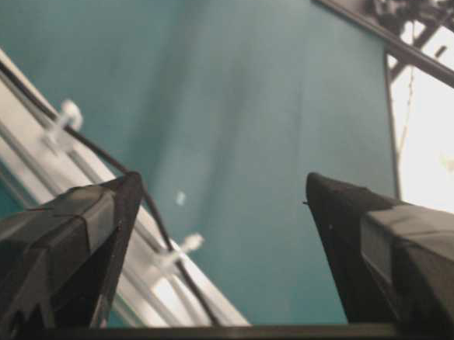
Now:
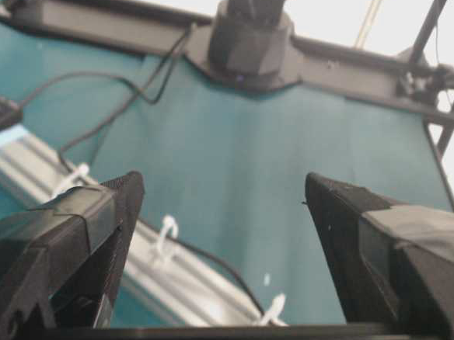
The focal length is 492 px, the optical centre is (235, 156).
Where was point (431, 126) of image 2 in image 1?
[388, 55]
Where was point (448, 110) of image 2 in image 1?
[410, 43]
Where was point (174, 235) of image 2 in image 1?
[75, 127]
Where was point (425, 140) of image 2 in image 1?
[382, 73]
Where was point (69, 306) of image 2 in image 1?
on the gripper
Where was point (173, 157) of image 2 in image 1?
[95, 18]
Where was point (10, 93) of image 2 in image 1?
out of view
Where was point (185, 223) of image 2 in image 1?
[94, 109]
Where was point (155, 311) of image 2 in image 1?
hidden
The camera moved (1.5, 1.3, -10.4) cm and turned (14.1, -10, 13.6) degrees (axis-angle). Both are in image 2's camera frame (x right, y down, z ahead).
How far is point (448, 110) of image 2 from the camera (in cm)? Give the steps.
Match in image 1: (410, 43)
Lens distortion: small
Without the rotation = (410, 43) rotated by (-14.1, 10, -13.6) degrees = (486, 112)
Disparity in x = 486 - 448 = 38 px
Pixels from centre = 486 - 235 = 251 px
Depth = (focal length * move right - pixels from centre * move ahead) / disparity = (492 * 1.5 - 251 * (-10.4)) / 38 = (738 - (-2610.4)) / 38 = 3348.4 / 38 = 88.1 cm
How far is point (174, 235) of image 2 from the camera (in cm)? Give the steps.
Match in image 1: (75, 127)
Lens distortion: small
Without the rotation = (75, 127) rotated by (-14.1, 10, -13.6) degrees = (175, 275)
Disparity in y = 275 - 235 = 40 px
Pixels from centre = 275 - 156 = 119 px
Depth = (focal length * move down - pixels from centre * move ahead) / disparity = (492 * 1.3 - 119 * (-10.4)) / 40 = (639.6 - (-1237.6)) / 40 = 1877.2 / 40 = 46.9 cm
